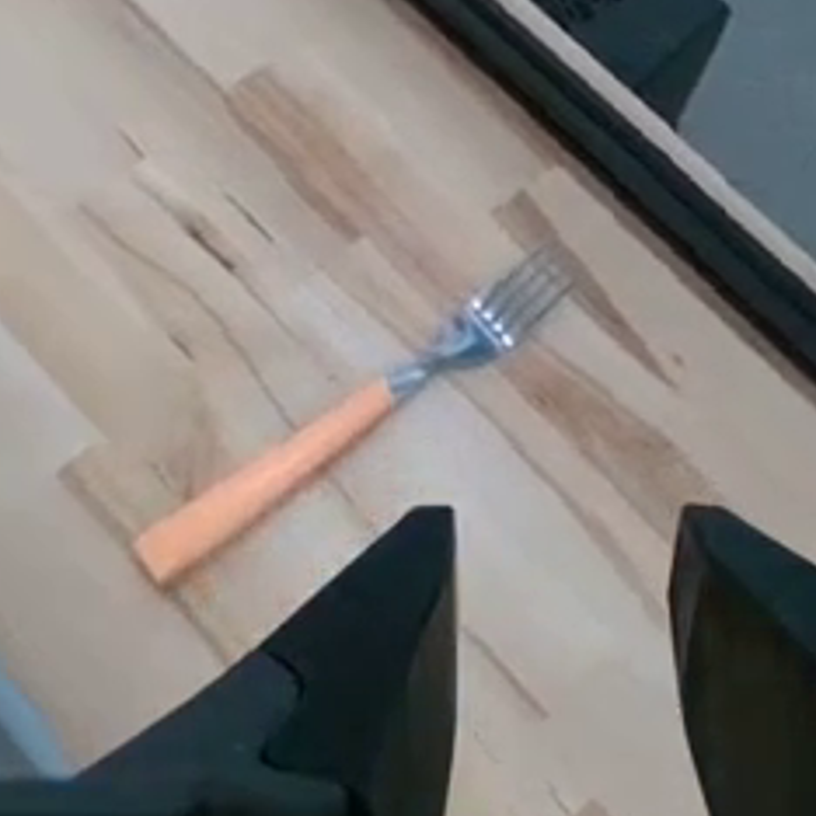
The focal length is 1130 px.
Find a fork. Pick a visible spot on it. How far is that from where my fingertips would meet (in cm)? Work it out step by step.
Where the fingertips would meet: pixel (567, 557), depth ≈ 10.9 cm
Fork: pixel (503, 308), depth ≈ 46.2 cm
Ahead = object depth - fingertip depth = 46.2 - 10.9 = 35.3 cm
Right of the fingertips ≈ 0.8 cm
Down from the fingertips ≈ -4.2 cm
Total distance = √(ahead² + right² + down²) = √(35.3² + 0.8² + (-4.2)²) = 35.6 cm
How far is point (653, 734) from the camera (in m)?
0.403
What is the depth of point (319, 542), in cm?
41.6
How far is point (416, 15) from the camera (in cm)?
51.6
